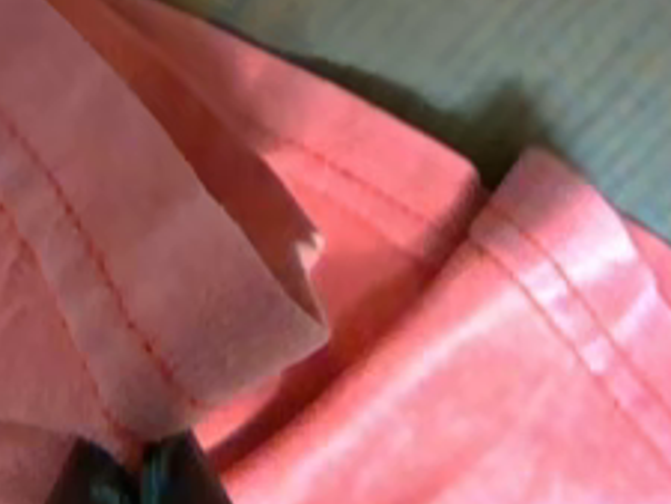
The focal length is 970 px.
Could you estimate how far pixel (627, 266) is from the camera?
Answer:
17.7 cm
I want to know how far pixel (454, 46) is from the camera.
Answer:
17.2 cm
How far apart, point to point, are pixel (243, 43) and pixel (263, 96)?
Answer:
1.0 cm
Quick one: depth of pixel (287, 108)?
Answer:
17.0 cm
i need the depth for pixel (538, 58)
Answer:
17.3 cm
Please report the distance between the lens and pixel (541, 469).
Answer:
18.9 cm
